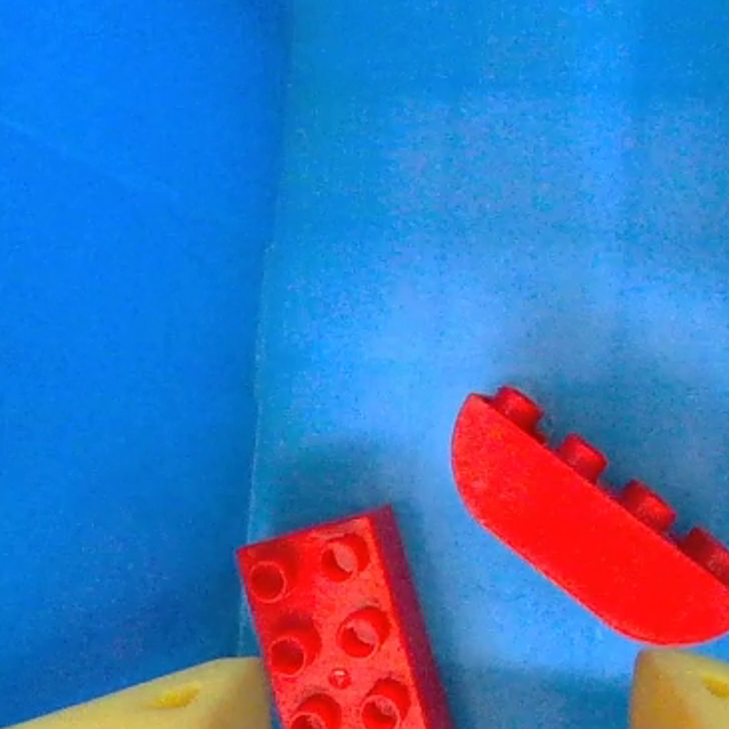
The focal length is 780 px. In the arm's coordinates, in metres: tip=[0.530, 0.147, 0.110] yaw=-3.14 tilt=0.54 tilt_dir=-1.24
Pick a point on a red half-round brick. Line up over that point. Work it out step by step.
Red half-round brick: at (588, 528)
Spot straight below the gripper: (519, 576)
Offset right in the picture ≈ 0.016 m
Offset up in the picture ≈ 0.014 m
Picture right, in the arm's axes = (cos(yaw), sin(yaw)) = (cos(-3.14), sin(-3.14)) = (-1.000, -0.002)
Picture up, in the arm's axes = (-sin(yaw), cos(yaw)) = (0.002, -1.000)
Move = offset right · picture right + offset up · picture up = 0.016 · (-1.000, -0.002) + 0.014 · (0.002, -1.000) = (-0.016, -0.014) m
New position = tip + move = (0.530, 0.147) + (-0.016, -0.014) = (0.514, 0.133) m
Distance to move = √((-0.016)² + (-0.014)²) = 0.021 m
Lined up before the move (within 0.02 m)? 0.021 ≥ 0.02, so no
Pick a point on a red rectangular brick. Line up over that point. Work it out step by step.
Red rectangular brick: at (344, 668)
Spot straight below the gripper: (519, 576)
Offset right in the picture ≈ -0.035 m
Offset up in the picture ≈ -0.017 m
Picture right, in the arm's axes = (cos(yaw), sin(yaw)) = (cos(-3.14), sin(-3.14)) = (-1.000, -0.002)
Picture up, in the arm's axes = (-sin(yaw), cos(yaw)) = (0.002, -1.000)
Move = offset right · picture right + offset up · picture up = -0.035 · (-1.000, -0.002) + (-0.017) · (0.002, -1.000) = (0.035, 0.017) m
New position = tip + move = (0.530, 0.147) + (0.035, 0.017) = (0.565, 0.164) m
Distance to move = √(0.035² + 0.017²) = 0.039 m
Lined up before the move (within 0.02 m)? 0.039 ≥ 0.02, so no
